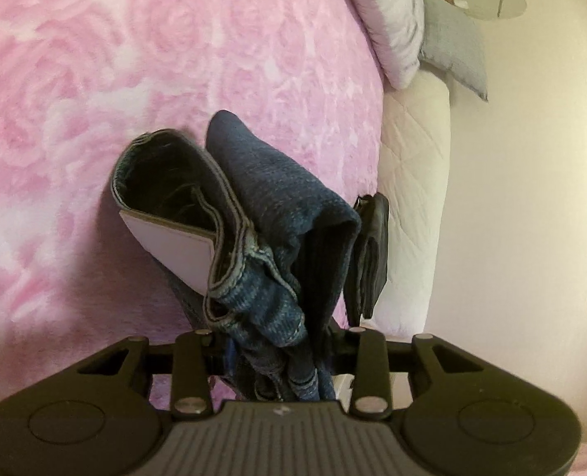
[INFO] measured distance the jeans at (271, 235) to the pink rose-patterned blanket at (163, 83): 8 inches.
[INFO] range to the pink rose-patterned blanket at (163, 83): 9 inches.
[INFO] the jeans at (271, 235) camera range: 4 inches.
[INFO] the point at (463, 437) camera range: 2 inches.
